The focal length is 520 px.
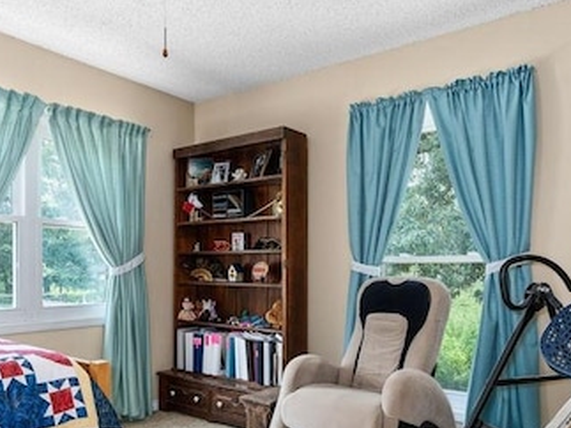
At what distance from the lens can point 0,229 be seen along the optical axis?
3.14 metres

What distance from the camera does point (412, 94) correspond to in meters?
3.51

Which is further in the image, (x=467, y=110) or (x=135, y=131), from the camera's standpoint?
(x=135, y=131)

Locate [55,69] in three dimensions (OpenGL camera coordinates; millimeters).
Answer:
(-1550, 954, -3490)

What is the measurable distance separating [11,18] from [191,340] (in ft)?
8.11

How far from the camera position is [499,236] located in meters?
3.10

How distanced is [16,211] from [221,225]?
1.59 m

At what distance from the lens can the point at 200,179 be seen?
4245 millimetres

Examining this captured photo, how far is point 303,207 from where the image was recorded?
386 centimetres

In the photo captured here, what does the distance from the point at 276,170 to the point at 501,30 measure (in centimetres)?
163

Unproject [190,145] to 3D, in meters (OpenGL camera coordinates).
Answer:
(-0.80, 0.54, -4.30)

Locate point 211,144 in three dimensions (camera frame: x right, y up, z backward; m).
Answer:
(-0.59, 0.52, -4.05)

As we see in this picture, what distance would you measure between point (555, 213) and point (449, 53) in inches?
45.7

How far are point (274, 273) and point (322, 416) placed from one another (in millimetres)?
1665

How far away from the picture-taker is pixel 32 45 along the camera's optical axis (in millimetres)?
3354

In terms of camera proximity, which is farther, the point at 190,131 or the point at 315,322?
the point at 190,131

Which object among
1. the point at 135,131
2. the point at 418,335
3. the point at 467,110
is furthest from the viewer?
the point at 135,131

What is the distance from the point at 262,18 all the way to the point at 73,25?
1114 millimetres

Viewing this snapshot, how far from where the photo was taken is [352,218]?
3631 millimetres

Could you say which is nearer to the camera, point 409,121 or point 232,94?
point 409,121

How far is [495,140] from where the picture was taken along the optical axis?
3.19 m

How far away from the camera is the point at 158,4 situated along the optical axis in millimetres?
2920

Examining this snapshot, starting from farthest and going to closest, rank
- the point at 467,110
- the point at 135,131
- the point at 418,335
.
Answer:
the point at 135,131
the point at 467,110
the point at 418,335
